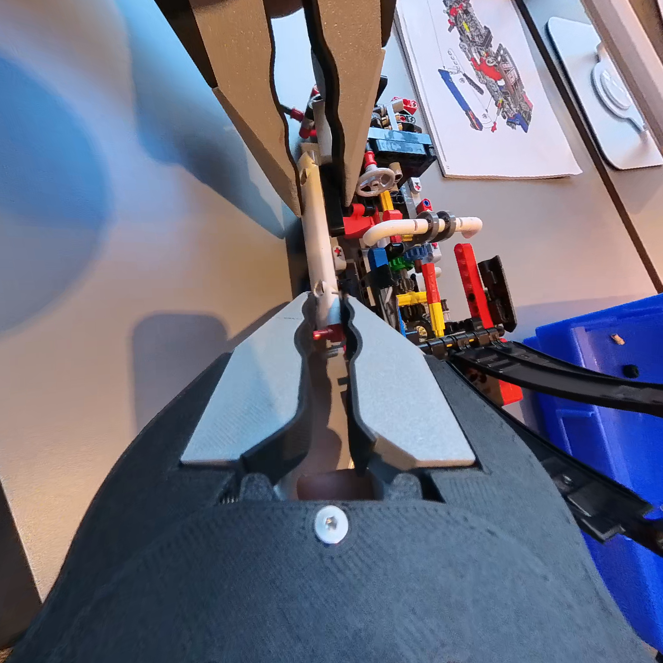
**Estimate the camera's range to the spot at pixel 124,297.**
About 0.156 meters.

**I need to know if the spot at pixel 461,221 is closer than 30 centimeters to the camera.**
Yes.

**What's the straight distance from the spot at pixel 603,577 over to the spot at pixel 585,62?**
About 0.589 meters.

